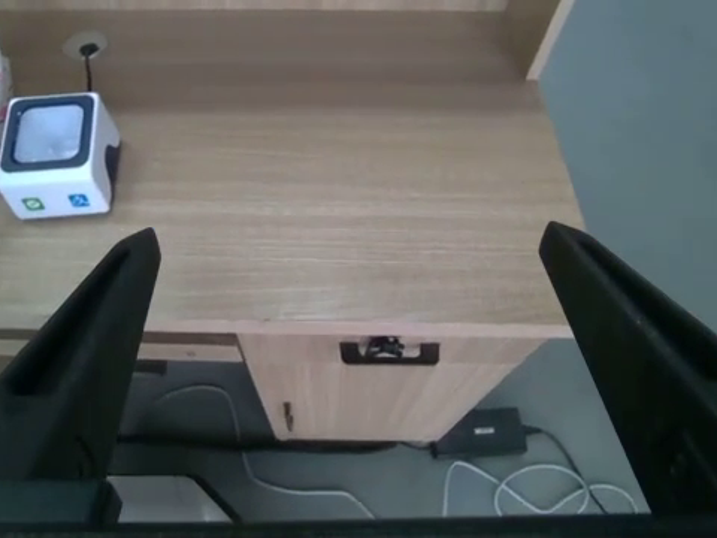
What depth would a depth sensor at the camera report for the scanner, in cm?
44.4

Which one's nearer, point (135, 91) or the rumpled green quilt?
Not in view.

